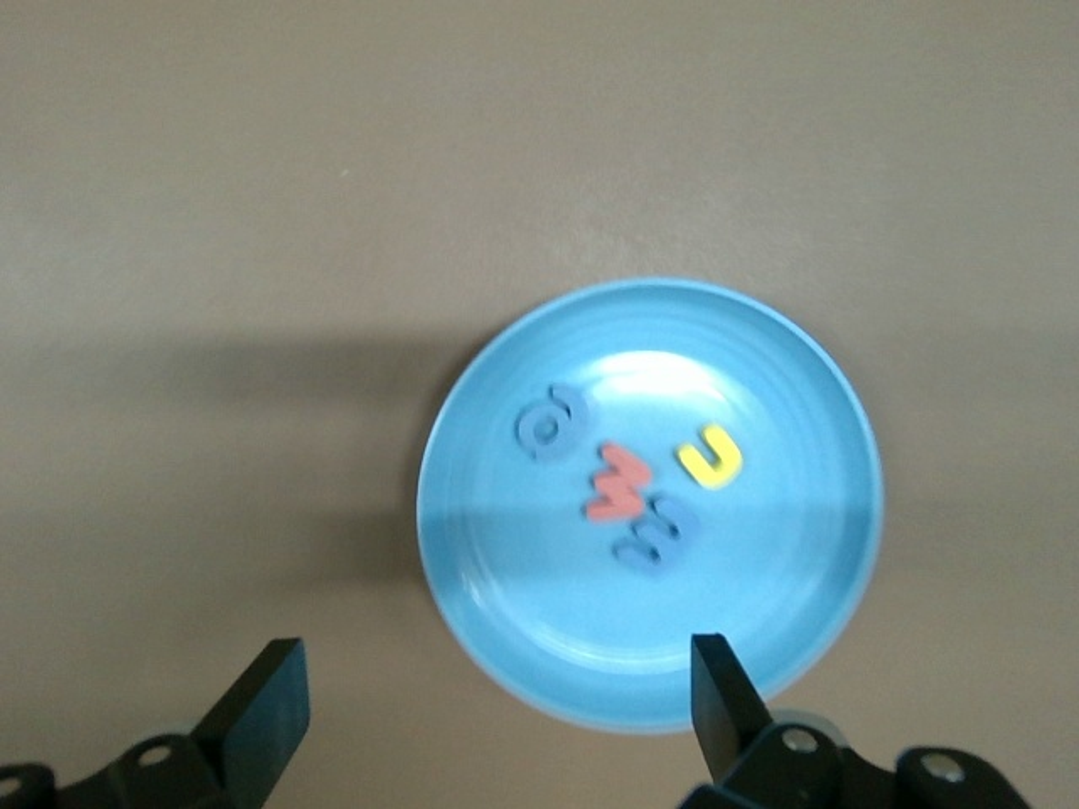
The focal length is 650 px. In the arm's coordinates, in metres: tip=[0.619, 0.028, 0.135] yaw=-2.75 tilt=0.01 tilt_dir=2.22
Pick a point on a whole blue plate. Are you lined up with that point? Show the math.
Whole blue plate: pixel (504, 555)
Going straight down, the gripper lands at: (515, 505)
Offset right in the picture ≈ -0.005 m
Offset up in the picture ≈ -0.023 m
Picture right, in the arm's axes = (cos(yaw), sin(yaw)) = (cos(-2.75), sin(-2.75)) = (-0.924, -0.382)
Picture up, in the arm's axes = (-sin(yaw), cos(yaw)) = (0.382, -0.924)
Move = offset right * picture right + offset up * picture up = -0.005 * (-0.924, -0.382) + (-0.023) * (0.382, -0.924) = (-0.004, 0.023) m
Target = tip + move = (0.619, 0.028) + (-0.004, 0.023) = (0.615, 0.051) m
Distance to move = sqrt((-0.004)^2 + 0.023^2) = 0.023 m
Lined up (within 0.02 m)? 0.023 >= 0.02, so no
